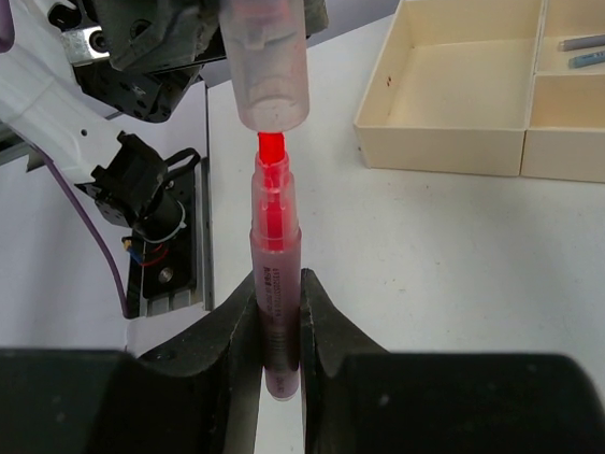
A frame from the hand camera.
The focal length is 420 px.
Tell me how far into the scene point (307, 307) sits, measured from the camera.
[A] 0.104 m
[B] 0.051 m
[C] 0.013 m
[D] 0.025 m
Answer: A
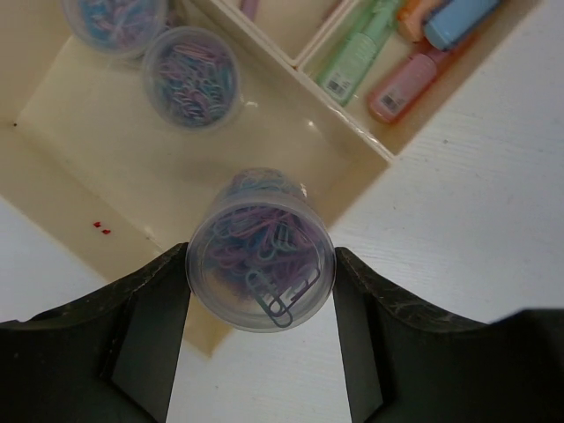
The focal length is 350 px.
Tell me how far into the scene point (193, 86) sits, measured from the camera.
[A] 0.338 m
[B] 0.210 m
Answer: B
